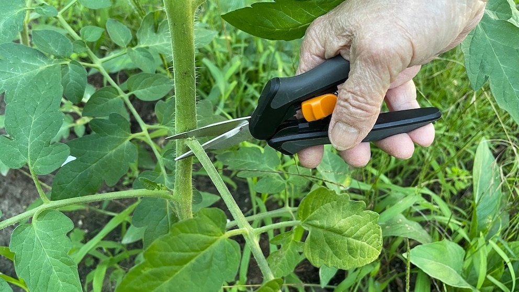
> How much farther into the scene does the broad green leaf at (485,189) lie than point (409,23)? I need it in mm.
152 mm.
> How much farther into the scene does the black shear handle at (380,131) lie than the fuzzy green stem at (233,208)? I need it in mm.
66 mm.
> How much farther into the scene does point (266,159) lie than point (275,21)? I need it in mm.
103 mm.
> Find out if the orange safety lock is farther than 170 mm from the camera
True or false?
True.
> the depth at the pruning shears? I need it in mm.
307 mm.
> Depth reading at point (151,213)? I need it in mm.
333 mm.
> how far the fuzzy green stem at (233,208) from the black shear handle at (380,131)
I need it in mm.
116 mm.
